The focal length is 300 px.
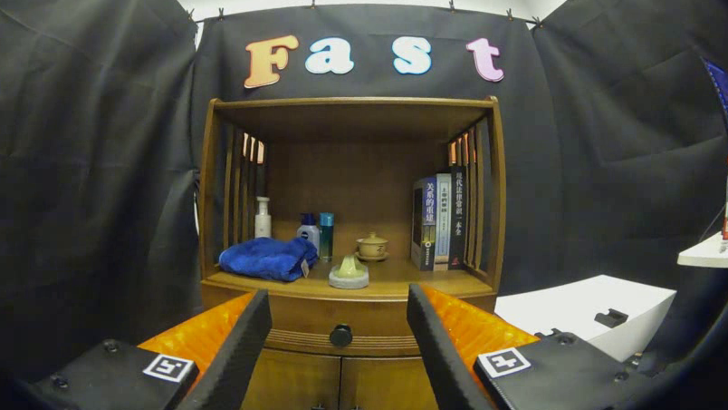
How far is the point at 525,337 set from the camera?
0.291 feet

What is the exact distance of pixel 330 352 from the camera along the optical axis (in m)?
0.49

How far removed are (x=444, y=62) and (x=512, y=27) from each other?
67.3 cm

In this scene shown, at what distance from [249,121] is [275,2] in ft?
5.17

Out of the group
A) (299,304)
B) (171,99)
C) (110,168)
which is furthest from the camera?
(171,99)

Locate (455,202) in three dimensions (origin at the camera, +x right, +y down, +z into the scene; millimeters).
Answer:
(220, -3, 687)

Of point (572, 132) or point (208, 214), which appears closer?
point (208, 214)

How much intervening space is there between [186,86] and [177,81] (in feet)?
0.34

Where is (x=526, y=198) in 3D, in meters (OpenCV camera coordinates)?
(0.794, -0.017, 1.297)

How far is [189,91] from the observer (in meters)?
1.28

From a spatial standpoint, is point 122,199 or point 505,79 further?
point 505,79

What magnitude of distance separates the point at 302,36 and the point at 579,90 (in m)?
1.63

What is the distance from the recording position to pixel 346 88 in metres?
1.35

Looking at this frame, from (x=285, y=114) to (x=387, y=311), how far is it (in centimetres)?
49.5

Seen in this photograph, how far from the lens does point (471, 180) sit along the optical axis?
2.192ft

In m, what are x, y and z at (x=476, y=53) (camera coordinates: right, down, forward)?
(0.657, -0.945, 1.369)

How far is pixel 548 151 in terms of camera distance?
1312 mm

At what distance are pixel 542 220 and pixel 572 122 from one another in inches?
25.89

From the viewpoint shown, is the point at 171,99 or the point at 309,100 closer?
the point at 309,100

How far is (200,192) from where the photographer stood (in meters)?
0.52

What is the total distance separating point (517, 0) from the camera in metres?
1.60

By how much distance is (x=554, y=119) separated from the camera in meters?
1.33

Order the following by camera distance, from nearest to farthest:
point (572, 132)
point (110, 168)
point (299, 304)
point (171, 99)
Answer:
point (299, 304), point (110, 168), point (171, 99), point (572, 132)
